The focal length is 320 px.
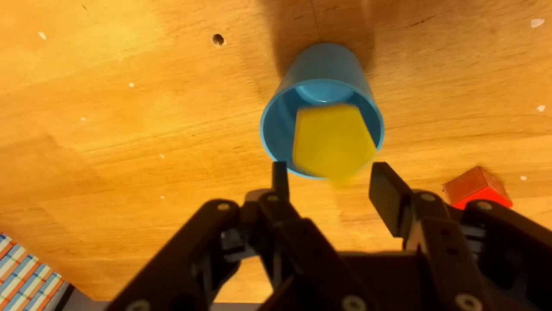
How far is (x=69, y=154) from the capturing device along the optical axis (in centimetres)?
37.8

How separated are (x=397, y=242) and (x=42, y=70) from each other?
42.5cm

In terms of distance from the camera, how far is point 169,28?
10.16 inches

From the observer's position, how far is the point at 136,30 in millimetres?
264

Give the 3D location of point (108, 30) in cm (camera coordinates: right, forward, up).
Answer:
(-14.2, 26.8, 10.6)

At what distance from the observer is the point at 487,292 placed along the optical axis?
0.071 meters

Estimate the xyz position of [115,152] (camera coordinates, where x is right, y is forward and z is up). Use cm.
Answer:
(-18.4, 36.2, 0.5)

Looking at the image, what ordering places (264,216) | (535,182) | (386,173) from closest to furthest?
(264,216), (386,173), (535,182)

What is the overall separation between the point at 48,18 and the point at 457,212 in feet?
1.093

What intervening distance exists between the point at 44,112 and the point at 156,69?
0.155 m

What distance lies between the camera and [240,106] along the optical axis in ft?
0.969

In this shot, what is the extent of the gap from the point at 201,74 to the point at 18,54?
0.587ft

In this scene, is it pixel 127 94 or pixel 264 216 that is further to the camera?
pixel 127 94

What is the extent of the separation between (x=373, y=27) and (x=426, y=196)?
155 millimetres

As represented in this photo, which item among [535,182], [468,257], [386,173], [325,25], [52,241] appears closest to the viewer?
[468,257]

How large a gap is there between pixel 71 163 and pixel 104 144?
6.7cm

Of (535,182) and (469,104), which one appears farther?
(535,182)

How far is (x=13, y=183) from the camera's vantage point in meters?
0.435

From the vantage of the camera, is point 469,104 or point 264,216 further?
point 469,104

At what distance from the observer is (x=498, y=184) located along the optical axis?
0.295 meters

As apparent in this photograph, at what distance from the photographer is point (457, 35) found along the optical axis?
0.228m

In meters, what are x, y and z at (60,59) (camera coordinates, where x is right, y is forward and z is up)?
(-0.201, 0.294, 0.090)

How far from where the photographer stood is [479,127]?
0.889 feet
